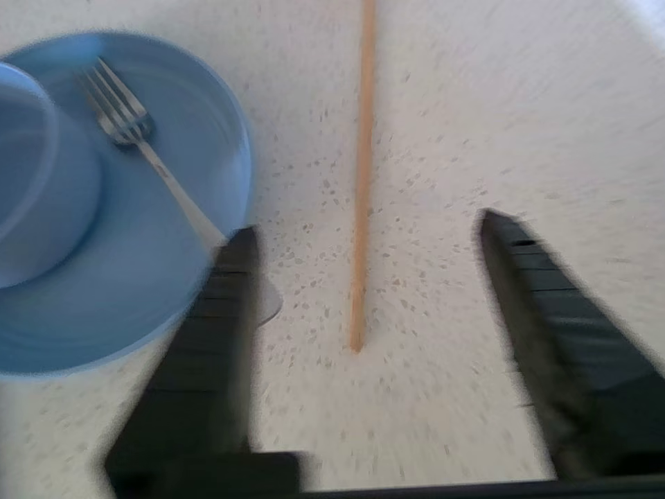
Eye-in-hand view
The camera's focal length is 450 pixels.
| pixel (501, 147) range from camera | 256mm |
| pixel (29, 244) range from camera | 221mm |
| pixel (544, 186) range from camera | 245mm |
